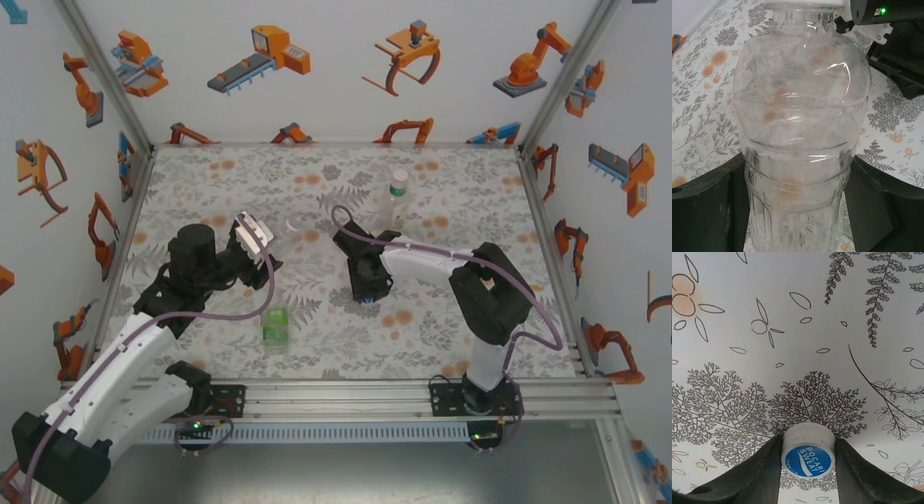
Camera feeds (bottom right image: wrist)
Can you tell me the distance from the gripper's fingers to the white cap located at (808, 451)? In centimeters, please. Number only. 1.4
